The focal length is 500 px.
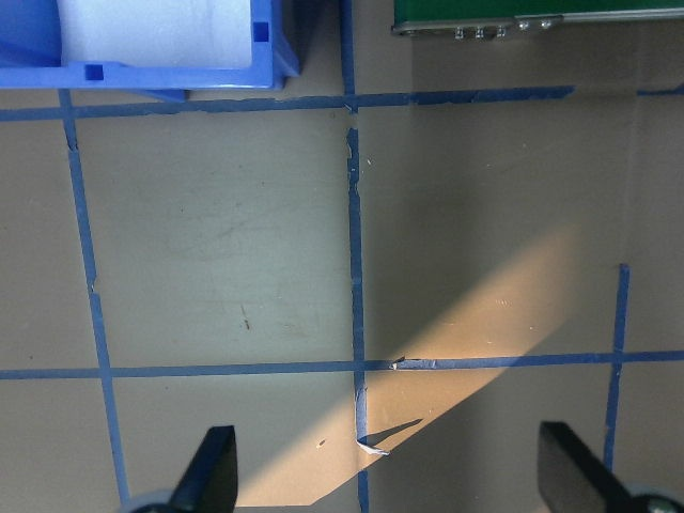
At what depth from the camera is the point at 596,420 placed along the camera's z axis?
0.479m

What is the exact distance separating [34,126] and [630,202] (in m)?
0.517

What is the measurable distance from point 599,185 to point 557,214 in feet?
0.137

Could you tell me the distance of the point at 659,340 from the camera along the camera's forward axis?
45.9cm

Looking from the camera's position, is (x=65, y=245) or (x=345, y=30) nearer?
(x=345, y=30)

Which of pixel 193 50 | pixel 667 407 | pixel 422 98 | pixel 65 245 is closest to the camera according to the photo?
pixel 193 50

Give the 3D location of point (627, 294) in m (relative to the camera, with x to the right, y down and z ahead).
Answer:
(0.257, 0.033, 0.450)

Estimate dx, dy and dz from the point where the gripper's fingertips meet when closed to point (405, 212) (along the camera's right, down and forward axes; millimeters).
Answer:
(41, -98, 275)

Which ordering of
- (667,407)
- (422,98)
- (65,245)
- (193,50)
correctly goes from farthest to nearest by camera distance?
(667,407)
(65,245)
(422,98)
(193,50)

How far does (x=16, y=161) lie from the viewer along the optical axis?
429 millimetres

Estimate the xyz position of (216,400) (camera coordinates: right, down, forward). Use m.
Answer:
(-0.124, 0.137, 0.479)

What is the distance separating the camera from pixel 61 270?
0.451 m

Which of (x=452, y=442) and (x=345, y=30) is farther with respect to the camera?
(x=452, y=442)

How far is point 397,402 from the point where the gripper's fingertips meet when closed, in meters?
0.329

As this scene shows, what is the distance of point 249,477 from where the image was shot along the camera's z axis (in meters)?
0.498

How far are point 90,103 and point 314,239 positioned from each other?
0.725 feet

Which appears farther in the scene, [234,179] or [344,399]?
[344,399]

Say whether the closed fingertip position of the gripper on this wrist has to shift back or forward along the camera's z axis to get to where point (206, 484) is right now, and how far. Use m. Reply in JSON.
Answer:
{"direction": "back", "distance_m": 0.043}

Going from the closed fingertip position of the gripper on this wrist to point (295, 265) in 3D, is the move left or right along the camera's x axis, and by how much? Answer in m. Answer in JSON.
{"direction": "left", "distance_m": 0.057}

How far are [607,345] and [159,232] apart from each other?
1.388 feet

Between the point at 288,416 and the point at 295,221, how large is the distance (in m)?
0.191

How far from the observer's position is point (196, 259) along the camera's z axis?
1.468ft

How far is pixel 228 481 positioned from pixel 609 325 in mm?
423

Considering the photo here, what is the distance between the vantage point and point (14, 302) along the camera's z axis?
1.505 feet

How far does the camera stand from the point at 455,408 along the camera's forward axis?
1.567 ft

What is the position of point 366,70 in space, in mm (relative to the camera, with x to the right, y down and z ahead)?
(17, -156, 409)

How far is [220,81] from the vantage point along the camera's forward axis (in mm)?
276
